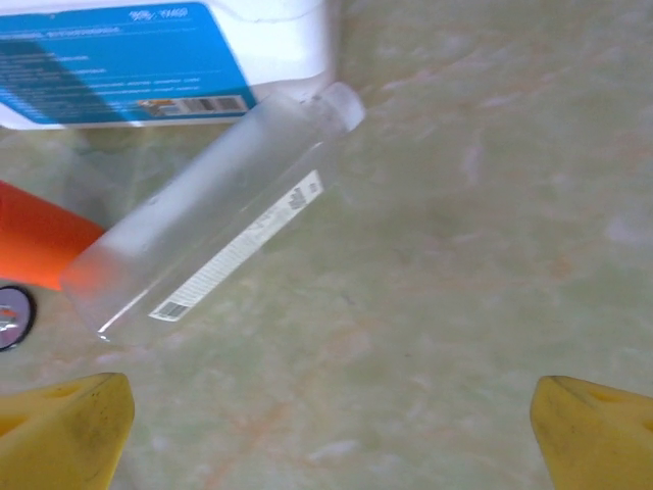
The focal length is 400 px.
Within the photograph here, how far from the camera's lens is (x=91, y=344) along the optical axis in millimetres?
269

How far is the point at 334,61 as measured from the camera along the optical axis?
0.259 metres

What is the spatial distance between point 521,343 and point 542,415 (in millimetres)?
165

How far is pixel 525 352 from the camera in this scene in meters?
0.233

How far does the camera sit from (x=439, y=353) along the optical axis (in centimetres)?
23.9

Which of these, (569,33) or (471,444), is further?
(569,33)

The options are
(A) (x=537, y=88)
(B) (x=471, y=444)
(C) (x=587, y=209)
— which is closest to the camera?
(B) (x=471, y=444)

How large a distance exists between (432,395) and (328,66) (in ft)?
0.680

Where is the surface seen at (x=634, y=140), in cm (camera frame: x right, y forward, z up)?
(20.1, 25.9, 6.8)

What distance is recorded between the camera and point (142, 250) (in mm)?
228

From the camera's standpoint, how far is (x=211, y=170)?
23.8cm

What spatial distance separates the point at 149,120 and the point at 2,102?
96mm

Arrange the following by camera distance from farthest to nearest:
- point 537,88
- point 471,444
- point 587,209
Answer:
point 537,88
point 587,209
point 471,444

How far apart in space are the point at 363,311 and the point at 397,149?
0.115 meters

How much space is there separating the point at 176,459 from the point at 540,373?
0.222m

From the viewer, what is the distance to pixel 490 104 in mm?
280

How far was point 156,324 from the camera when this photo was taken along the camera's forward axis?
235 millimetres

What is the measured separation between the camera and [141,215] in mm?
235

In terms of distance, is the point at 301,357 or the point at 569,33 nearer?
the point at 301,357

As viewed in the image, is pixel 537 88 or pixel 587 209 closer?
pixel 587 209

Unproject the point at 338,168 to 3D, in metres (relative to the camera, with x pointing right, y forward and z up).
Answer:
(0.008, 0.281, 0.053)

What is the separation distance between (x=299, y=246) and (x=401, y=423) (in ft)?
0.411

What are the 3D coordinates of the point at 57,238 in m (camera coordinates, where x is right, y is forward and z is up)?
(-0.162, 0.239, 0.004)
